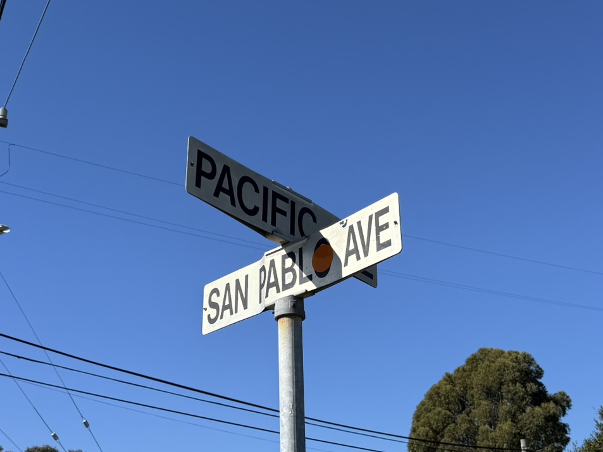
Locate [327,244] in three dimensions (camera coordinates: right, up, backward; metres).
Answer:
(0.11, -0.08, -3.46)

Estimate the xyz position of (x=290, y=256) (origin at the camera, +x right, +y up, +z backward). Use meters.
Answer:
(-0.05, -0.14, -3.56)

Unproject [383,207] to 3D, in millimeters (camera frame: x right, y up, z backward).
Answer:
(336, 71, -3365)

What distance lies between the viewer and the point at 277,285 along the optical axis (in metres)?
3.57

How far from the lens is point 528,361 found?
4526 centimetres

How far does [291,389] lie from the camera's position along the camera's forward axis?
10.4ft

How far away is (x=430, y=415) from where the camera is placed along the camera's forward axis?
47.8 meters

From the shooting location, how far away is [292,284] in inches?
137

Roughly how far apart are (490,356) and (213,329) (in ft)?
147

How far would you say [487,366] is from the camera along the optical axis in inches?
1821

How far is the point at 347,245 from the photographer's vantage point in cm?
339

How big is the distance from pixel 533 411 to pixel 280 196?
140 ft

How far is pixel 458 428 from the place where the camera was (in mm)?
45805

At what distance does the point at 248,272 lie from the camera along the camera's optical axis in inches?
148

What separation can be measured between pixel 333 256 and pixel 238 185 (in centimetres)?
50
